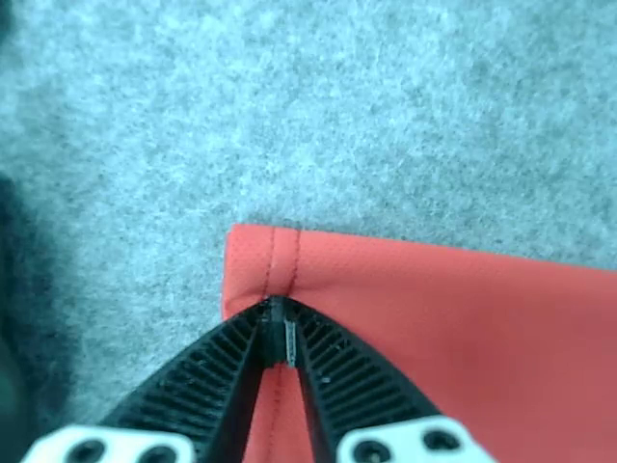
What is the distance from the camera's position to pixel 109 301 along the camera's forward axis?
0.123 m

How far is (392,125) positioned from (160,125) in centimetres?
6.1

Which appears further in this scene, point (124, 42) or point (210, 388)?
point (124, 42)

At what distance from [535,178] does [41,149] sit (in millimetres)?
131

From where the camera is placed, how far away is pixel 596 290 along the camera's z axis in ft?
0.376

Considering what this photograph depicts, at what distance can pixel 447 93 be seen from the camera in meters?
0.115

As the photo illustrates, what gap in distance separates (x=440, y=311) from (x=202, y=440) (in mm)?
69

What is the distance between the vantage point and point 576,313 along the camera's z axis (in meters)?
0.116

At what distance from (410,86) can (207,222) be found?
64 mm

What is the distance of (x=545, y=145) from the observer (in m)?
0.117

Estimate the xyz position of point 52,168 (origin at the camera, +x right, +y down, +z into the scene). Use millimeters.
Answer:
(-65, -16, 117)

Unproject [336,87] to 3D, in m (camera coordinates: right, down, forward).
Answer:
(0.010, -0.036, 0.114)

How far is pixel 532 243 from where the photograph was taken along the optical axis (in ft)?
0.398

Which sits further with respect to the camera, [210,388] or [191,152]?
[191,152]

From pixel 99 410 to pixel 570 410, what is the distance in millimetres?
134

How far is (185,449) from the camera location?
7.1 centimetres

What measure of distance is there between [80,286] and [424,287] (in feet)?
0.307

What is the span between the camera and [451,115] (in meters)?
0.116

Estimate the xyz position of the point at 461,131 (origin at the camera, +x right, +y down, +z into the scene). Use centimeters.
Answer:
(4.3, -2.5, 11.6)

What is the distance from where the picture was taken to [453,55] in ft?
0.372

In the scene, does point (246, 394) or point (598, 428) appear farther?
point (598, 428)
